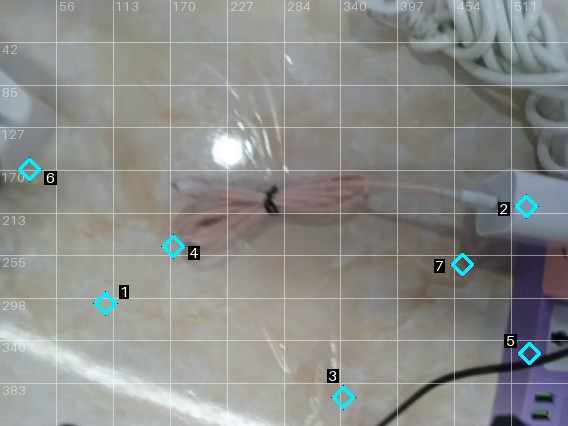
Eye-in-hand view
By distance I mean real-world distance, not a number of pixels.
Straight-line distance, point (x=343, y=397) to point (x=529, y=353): 4.0in.
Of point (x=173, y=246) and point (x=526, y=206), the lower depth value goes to point (x=526, y=206).
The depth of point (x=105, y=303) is 9.3in.
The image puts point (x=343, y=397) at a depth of 9.2in.
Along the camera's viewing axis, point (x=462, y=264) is 9.5in out.
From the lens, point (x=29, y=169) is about 9.5in away.
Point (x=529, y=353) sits 8.4in from the camera.
